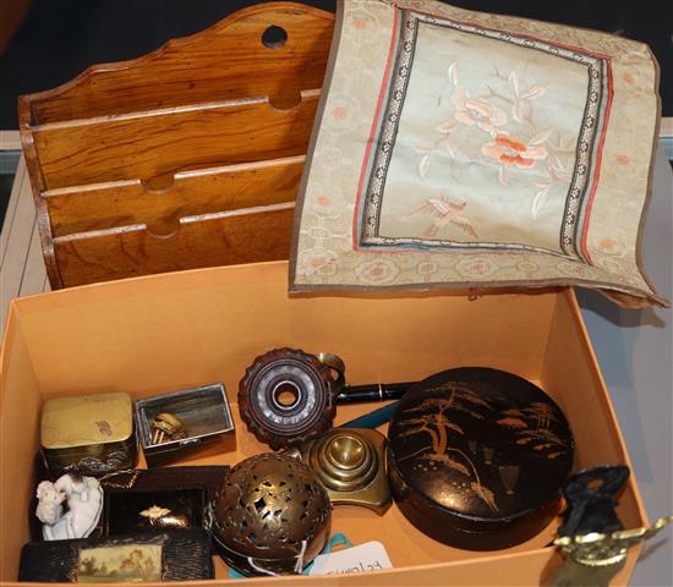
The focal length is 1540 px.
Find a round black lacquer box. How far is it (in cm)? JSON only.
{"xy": [477, 457], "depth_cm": 100.7}
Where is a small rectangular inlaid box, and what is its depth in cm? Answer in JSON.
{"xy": [190, 415], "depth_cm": 108.6}
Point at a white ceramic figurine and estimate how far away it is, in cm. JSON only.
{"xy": [76, 506], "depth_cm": 101.2}
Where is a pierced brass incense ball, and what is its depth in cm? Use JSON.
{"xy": [271, 515], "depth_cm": 96.0}
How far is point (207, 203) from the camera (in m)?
1.123
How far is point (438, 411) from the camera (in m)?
1.034
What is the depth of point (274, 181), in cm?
112.3
